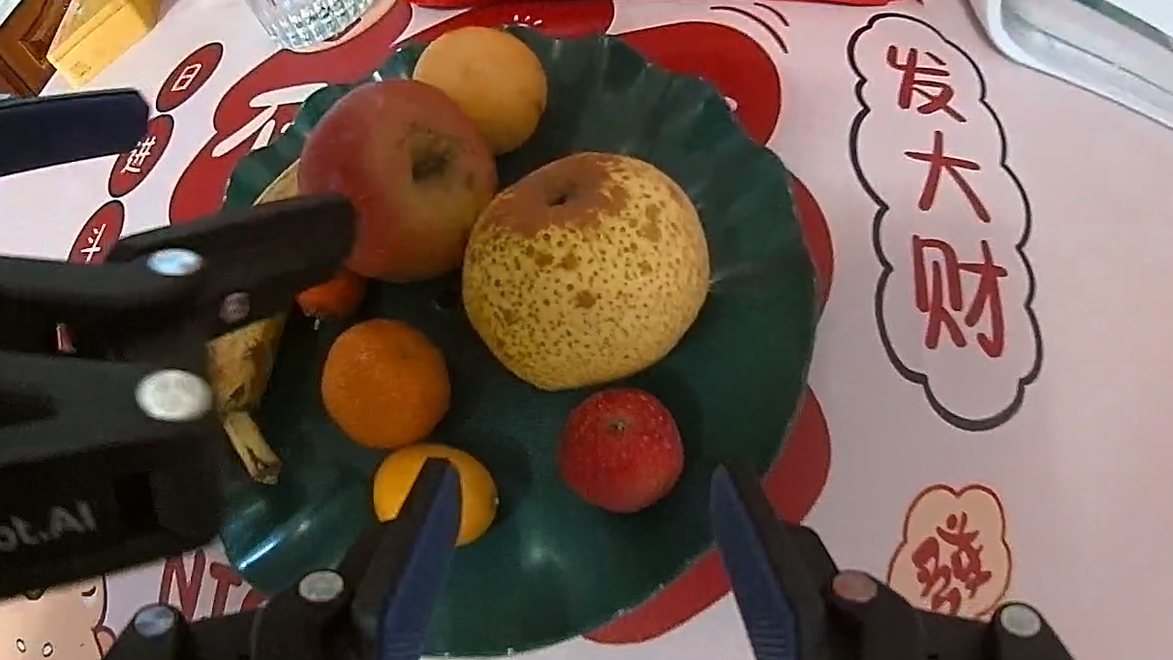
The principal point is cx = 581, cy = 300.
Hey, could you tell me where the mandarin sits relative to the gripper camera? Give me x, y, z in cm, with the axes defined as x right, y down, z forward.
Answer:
-5.5, 1.8, 15.8
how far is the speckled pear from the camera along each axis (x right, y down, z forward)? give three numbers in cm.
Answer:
0.0, -1.1, 14.1
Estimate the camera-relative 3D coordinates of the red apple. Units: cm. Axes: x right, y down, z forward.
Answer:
-5.1, -4.0, 15.6
